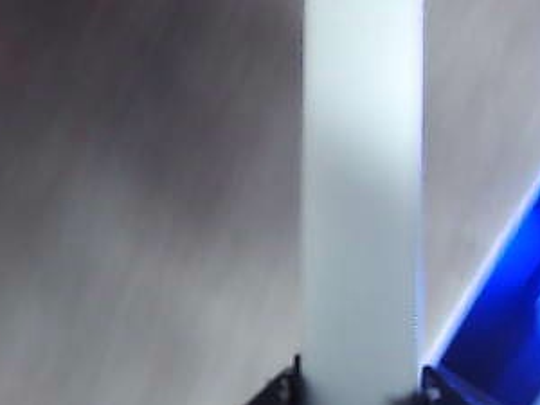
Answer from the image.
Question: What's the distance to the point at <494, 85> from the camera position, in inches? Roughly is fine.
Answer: 9

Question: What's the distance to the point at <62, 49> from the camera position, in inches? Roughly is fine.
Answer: 9

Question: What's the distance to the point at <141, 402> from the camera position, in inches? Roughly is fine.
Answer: 9

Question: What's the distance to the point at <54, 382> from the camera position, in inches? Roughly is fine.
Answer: 10

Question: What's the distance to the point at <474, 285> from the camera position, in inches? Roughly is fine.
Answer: 9

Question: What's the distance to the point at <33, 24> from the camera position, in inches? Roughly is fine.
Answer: 9

